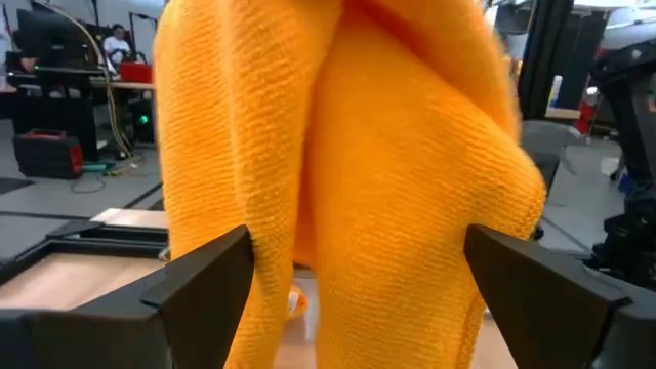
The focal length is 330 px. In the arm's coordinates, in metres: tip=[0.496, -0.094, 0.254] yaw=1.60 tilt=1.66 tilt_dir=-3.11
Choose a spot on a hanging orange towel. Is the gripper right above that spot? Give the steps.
Hanging orange towel: pixel (349, 154)
Spot straight below the gripper: (361, 245)
Error right in the picture ≈ -0.007 m
Error up in the picture ≈ 0.006 m
Picture right, in the arm's axes = (cos(yaw), sin(yaw)) = (cos(1.60), sin(1.60)) = (-0.029, 1.000)
Picture up, in the arm's axes = (-sin(yaw), cos(yaw)) = (-1.000, -0.029)
Move = error right × picture right + error up × picture up = -0.007 × (-0.029, 1.000) + 0.006 × (-1.000, -0.029) = (-0.006, -0.007) m
Goal = tip + move = (0.496, -0.094) + (-0.006, -0.007) = (0.490, -0.101) m
Length of the move = √((-0.006)² + (-0.007)²) = 0.009 m
Lined up (within 0.02 m)? 0.009 < 0.02, so yes
